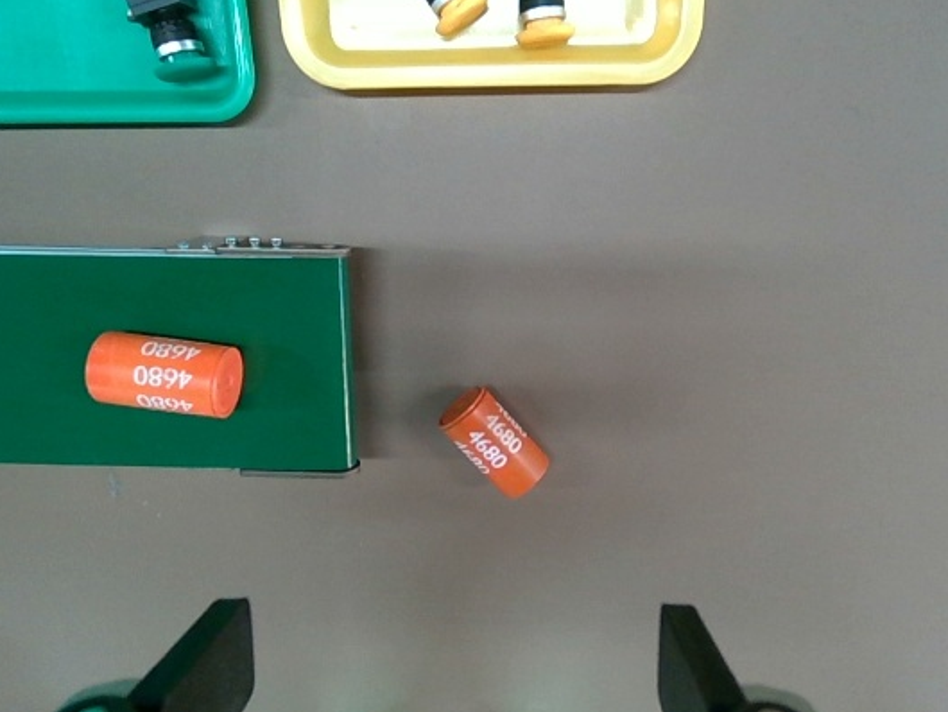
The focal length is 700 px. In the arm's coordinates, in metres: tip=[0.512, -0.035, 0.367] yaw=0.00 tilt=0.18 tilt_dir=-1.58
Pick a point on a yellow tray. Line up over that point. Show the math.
Yellow tray: at (357, 33)
Where the gripper would land: (488, 305)
Gap right in the image: about -0.083 m
Gap up in the image: about 0.186 m
Image right, in the arm's axes = (cos(yaw), sin(yaw)) = (cos(0.00), sin(0.00)) = (1.000, 0.000)
Image up, in the arm's axes = (-sin(yaw), cos(yaw)) = (0.000, 1.000)
Move = gap right * image right + gap up * image up = -0.083 * (1.000, 0.000) + 0.186 * (0.000, 1.000) = (-0.083, 0.186) m
Target = tip + move = (0.512, -0.035) + (-0.083, 0.186) = (0.429, 0.151) m
Distance to move = sqrt((-0.083)^2 + 0.186^2) = 0.204 m
Lined up to begin with (within 0.02 m)? 0.204 >= 0.02, so no
